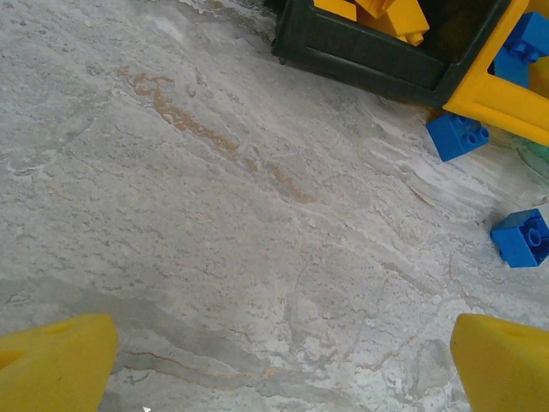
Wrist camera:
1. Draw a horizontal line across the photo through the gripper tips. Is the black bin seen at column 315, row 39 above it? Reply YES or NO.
YES.
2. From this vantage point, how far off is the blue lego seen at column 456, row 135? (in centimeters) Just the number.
23.3
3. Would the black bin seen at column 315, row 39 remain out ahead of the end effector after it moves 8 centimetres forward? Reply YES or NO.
YES.
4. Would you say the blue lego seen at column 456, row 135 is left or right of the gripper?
right
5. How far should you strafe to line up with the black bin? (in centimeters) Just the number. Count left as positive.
-1.7
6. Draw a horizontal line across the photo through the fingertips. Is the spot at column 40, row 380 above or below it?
Below.
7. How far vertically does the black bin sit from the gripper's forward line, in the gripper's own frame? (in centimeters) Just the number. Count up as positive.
+7.5
